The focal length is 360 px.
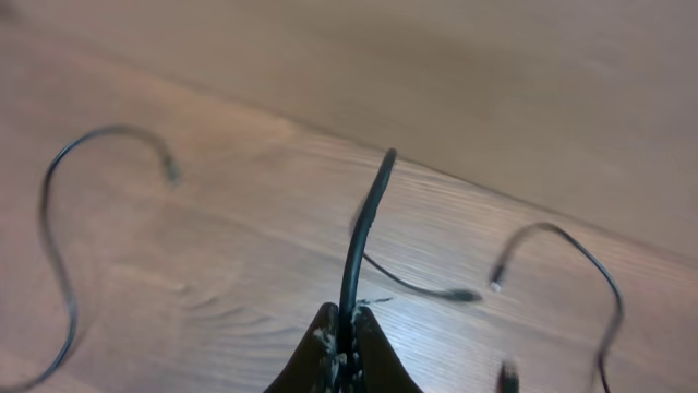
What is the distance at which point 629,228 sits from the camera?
453 millimetres

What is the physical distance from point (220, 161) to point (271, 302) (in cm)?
19.6

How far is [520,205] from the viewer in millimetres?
484

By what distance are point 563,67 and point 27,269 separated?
0.579 meters

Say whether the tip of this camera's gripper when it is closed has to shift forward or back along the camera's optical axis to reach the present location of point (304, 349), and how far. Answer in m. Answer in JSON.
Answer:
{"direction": "back", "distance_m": 0.027}

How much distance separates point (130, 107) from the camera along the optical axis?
1.585 ft

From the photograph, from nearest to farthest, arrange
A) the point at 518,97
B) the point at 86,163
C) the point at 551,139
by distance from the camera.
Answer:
the point at 518,97 < the point at 551,139 < the point at 86,163

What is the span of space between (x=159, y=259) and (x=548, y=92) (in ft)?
1.460

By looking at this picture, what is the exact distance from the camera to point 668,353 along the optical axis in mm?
424

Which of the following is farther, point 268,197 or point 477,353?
point 268,197

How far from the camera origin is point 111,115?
476mm

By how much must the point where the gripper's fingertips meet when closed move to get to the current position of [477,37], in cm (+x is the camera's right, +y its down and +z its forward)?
(11.1, -17.2, 20.9)

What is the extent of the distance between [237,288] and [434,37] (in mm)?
332

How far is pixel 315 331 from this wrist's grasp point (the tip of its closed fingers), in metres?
0.021

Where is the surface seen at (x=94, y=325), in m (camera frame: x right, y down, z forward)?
(-0.272, 0.136, 0.373)

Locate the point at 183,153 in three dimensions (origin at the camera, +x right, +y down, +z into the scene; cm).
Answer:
(-21.8, -5.8, 46.4)

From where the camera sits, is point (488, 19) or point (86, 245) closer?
point (488, 19)

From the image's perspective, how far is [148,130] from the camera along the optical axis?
472 millimetres

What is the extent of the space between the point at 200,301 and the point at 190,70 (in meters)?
0.311

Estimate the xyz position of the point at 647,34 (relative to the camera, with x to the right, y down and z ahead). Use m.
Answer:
(0.219, -0.120, 0.258)

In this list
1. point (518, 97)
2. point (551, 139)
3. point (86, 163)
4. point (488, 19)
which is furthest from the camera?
point (86, 163)

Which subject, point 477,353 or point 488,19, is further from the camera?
point 477,353

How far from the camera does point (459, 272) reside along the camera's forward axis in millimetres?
438

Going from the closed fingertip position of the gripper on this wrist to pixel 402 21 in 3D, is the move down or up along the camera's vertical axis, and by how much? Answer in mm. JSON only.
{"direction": "up", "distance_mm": 191}

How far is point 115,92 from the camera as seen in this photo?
1.608 ft

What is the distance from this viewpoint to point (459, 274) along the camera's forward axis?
437 mm

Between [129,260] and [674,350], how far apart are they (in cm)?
65.6
